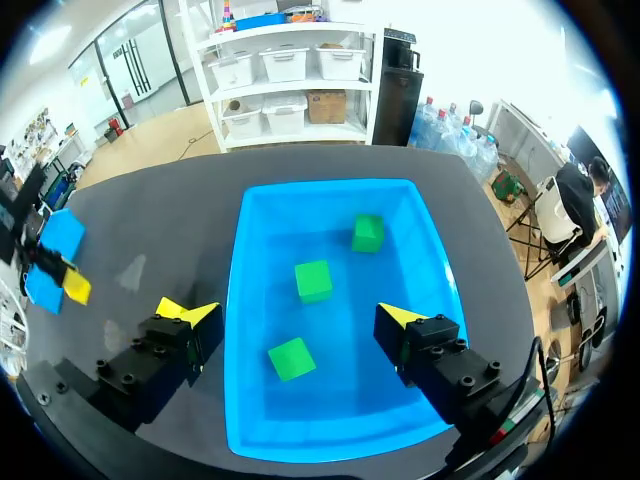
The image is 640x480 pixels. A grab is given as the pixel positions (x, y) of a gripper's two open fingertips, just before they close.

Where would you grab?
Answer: [[294, 326], [294, 392]]

